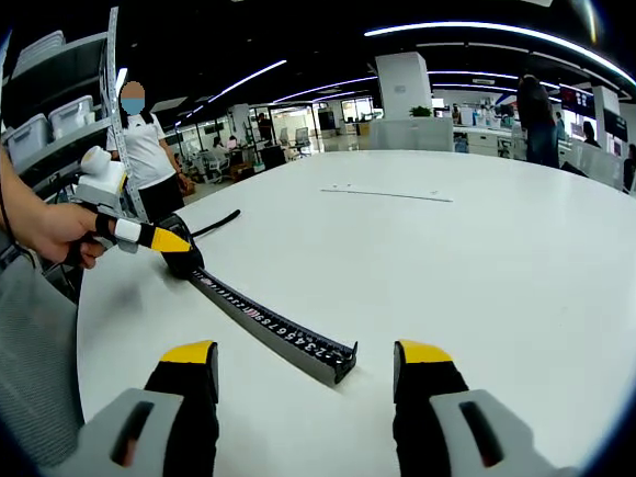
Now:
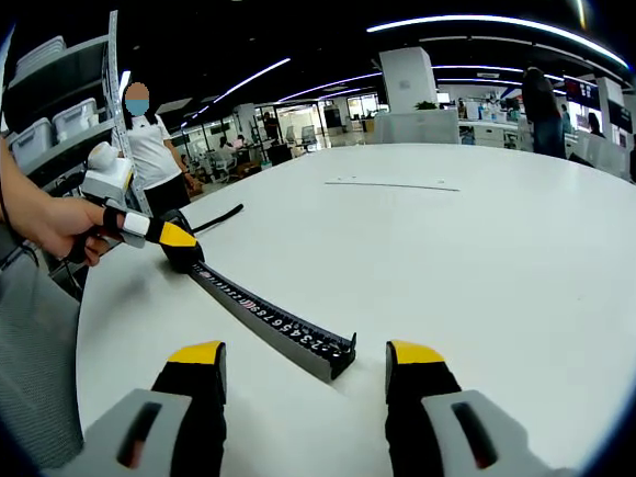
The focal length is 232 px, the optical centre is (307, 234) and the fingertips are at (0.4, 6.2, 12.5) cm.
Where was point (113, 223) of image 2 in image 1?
[105, 228]
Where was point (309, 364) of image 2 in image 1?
[314, 370]
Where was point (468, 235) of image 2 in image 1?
[463, 245]
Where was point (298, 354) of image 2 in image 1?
[303, 361]
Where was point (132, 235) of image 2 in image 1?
[123, 241]
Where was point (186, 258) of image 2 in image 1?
[185, 264]
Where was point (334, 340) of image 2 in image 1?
[337, 348]
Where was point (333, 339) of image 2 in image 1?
[336, 347]
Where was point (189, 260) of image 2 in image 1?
[188, 266]
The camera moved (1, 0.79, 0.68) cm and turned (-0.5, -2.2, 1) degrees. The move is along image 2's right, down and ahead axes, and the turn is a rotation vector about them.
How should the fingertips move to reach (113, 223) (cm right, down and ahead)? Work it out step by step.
In image 1: (105, 228)
Lens distortion: too large to triangulate
Depth by eye ~ 20.2 cm
Right of the camera ~ -22.9 cm
Down from the camera ~ -1.3 cm
Offset = (right, down, depth) - fingertips = (-22.9, -1.3, 20.2) - (0.4, 6.2, 12.5) = (-23.3, -7.5, 7.7) cm
Would the fingertips close on that exact spot? no
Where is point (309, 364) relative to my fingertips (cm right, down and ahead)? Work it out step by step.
In image 1: (314, 370)
Lens distortion: large, but it mostly cancels out here
Without the rotation = (314, 370) rotated by (0.5, 2.2, -1) degrees = (325, 367)
Shift in x = 325 - 309 = 16 px
Pixels from centre = 325 - 307 = 18 px
Depth = (focal length * move right - pixels from centre * move ahead) / shift = (232 * 1 - 18 * 0.68) / 16 = (232 - 12.24) / 16 = 219.76 / 16 = 13.7 cm
Right of the camera ~ 0.1 cm
Down from the camera ~ 8.7 cm
Offset = (right, down, depth) - fingertips = (0.1, 8.7, 13.7) - (0.4, 6.2, 12.5) = (-0.3, 2.5, 1.2) cm
Would the fingertips close on that exact spot? no
